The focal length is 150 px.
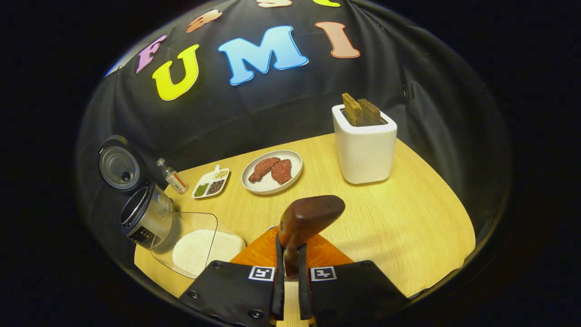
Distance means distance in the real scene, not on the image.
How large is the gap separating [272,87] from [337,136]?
394 mm

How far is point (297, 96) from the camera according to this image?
55.4cm

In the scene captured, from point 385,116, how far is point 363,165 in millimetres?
132

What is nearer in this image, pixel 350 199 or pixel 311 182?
pixel 350 199

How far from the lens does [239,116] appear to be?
58.6 cm

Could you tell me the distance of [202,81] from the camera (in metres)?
0.46

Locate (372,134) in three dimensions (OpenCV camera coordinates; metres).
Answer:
(0.143, -0.063, 0.224)

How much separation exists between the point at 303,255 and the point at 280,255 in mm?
16

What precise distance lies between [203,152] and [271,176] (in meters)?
0.48

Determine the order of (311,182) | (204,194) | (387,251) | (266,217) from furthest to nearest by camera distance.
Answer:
(204,194)
(311,182)
(266,217)
(387,251)

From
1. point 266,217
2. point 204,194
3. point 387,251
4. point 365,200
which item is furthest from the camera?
point 204,194

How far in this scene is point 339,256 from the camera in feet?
0.27

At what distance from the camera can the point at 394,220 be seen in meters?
0.21

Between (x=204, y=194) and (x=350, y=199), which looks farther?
(x=204, y=194)

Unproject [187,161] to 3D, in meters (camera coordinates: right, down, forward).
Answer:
(-0.624, -0.027, 0.701)

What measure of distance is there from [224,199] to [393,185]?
482mm

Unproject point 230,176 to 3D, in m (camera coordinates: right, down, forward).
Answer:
(-0.238, 0.047, 0.529)

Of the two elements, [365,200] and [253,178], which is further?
[253,178]

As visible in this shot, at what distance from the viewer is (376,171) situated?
0.28 m

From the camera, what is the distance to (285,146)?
1.967 ft

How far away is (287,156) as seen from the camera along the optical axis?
0.50 m

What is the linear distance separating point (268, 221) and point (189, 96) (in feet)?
2.33

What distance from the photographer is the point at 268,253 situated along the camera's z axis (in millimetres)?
89
